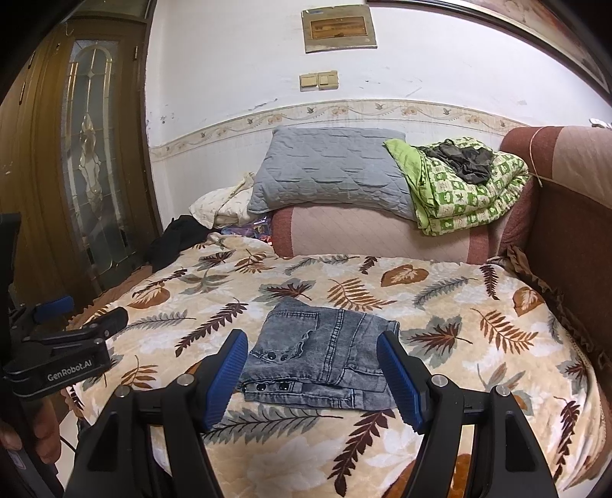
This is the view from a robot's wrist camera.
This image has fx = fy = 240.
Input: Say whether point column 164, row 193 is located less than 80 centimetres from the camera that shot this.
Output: No
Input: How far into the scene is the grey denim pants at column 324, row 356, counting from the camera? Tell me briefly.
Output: 34.8 centimetres or so.
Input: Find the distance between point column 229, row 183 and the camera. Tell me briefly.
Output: Maybe 112.3 centimetres.
